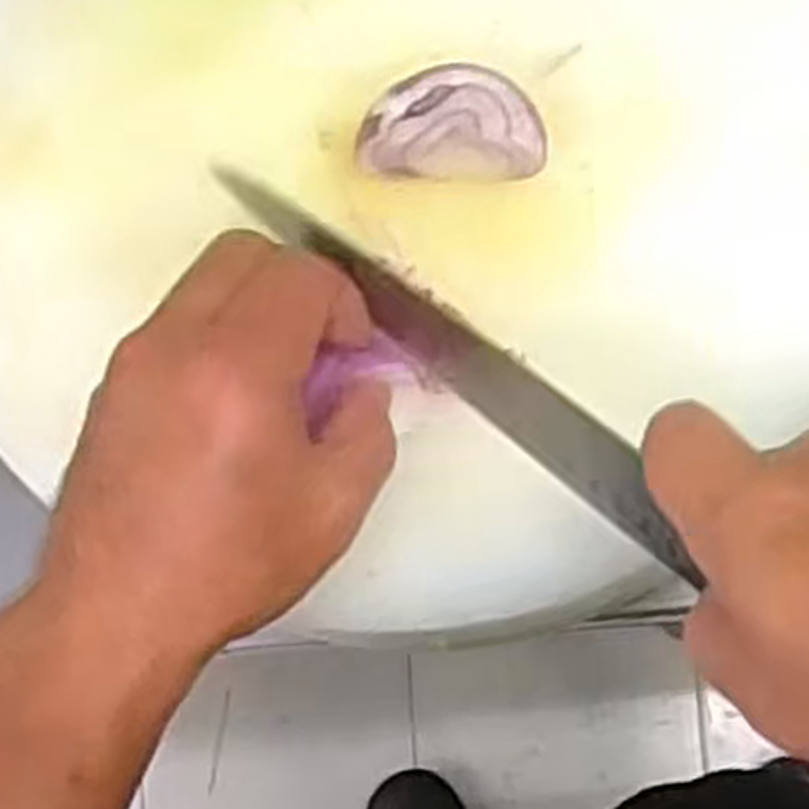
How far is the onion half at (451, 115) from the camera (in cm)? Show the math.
Endpoints: (358, 130), (548, 136)
Actual span: about 6.5 cm
Span in the image = sqrt((548 - 358)^2 + (136 - 130)^2) = 190 px
Focal length: about 1300 px
Depth = focal length * actual span / span in the image = 1300 * 6.5 / 190 = 44.5 cm
